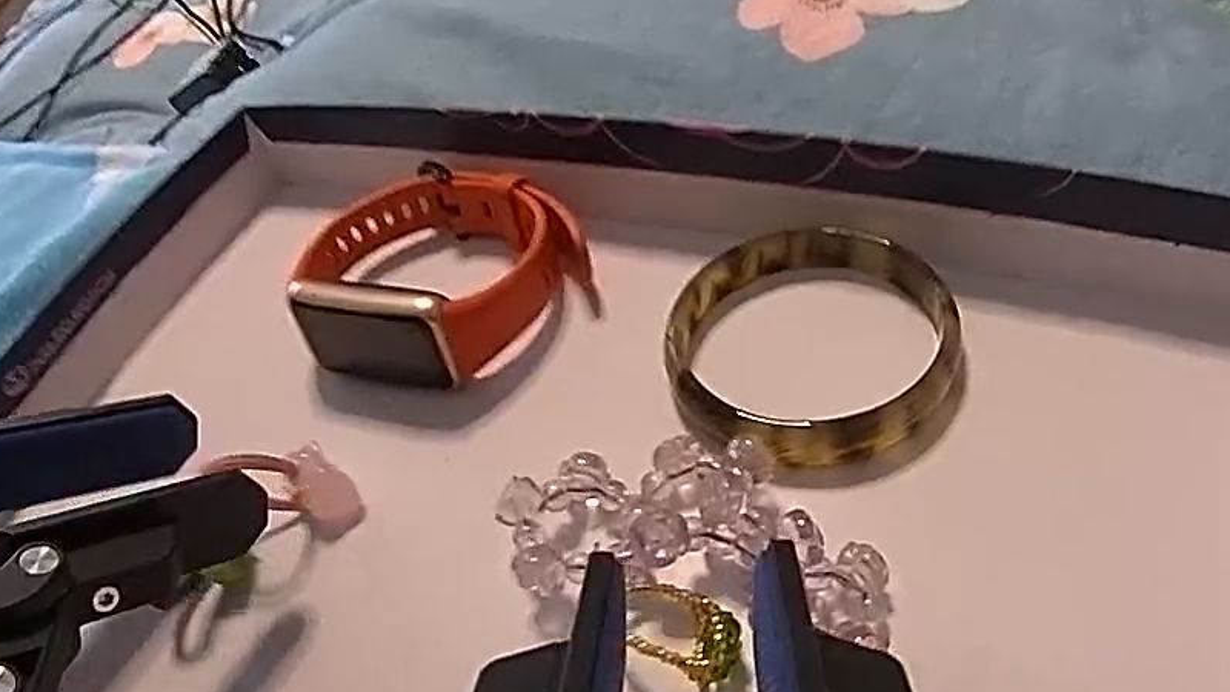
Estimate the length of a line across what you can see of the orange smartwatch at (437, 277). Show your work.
Physical size: about 6.9 cm
Opposite edges: (309, 349), (566, 206)
Size in the image = sqrt((566 - 309)^2 + (349 - 206)^2) = 294 px
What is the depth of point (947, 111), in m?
0.37
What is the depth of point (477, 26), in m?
0.45
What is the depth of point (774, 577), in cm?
11.4
